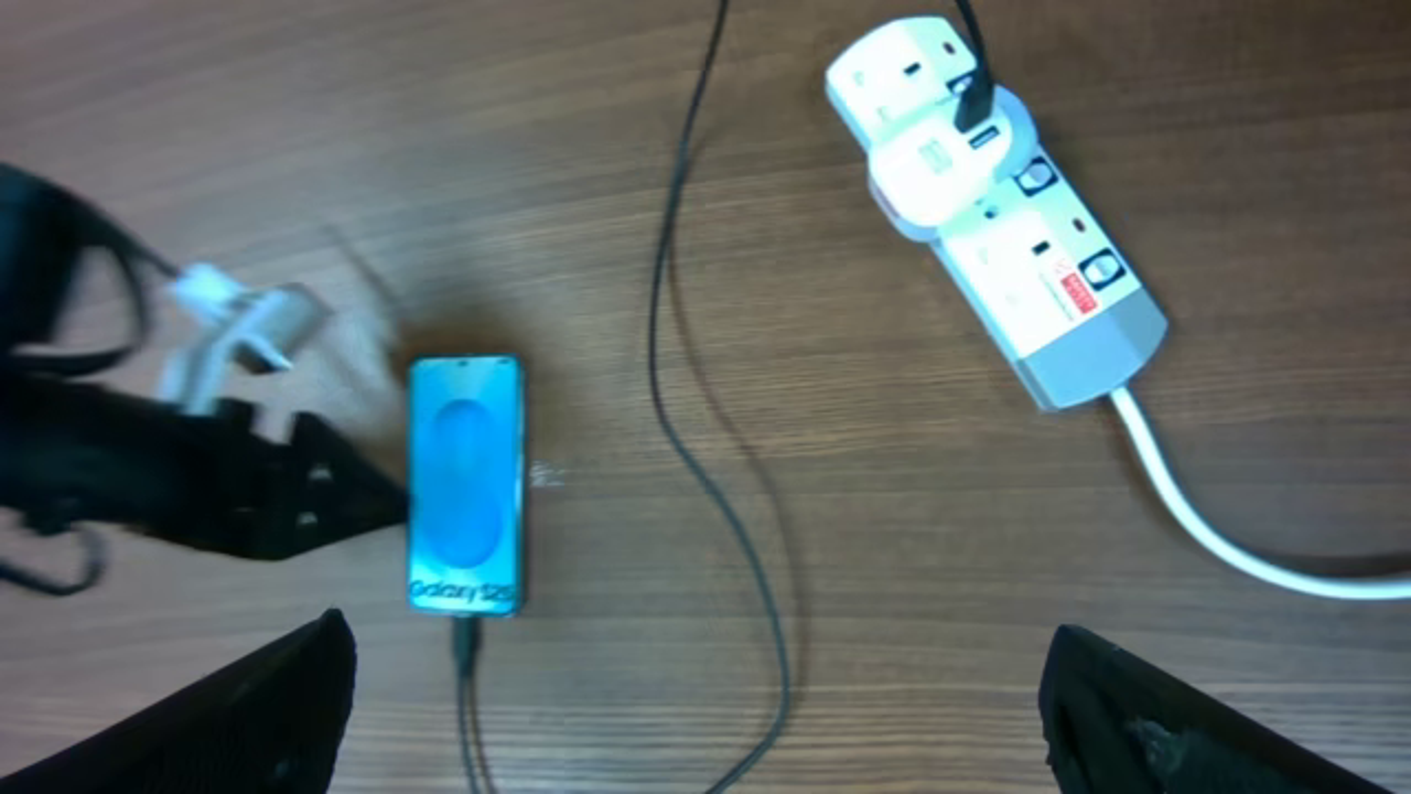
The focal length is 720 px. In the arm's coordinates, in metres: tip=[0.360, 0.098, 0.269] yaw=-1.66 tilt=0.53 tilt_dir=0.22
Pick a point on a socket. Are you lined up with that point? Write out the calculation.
Socket: at (1004, 210)
Spot straight below the gripper: (794, 501)
Offset right in the picture: about 0.100 m
Offset up in the picture: about 0.140 m
Picture right, in the arm's axes = (cos(yaw), sin(yaw)) = (cos(-1.66), sin(-1.66)) = (-0.089, -0.996)
Picture up, in the arm's axes = (-sin(yaw), cos(yaw)) = (0.996, -0.089)
Move = offset right * picture right + offset up * picture up = 0.100 * (-0.089, -0.996) + 0.140 * (0.996, -0.089) = (0.131, -0.112) m
Target = tip + move = (0.360, 0.098) + (0.131, -0.112) = (0.491, -0.014) m
Distance to move = sqrt(0.131^2 + (-0.112)^2) = 0.172 m
Lined up (within 0.02 m)? 0.172 >= 0.02, so no
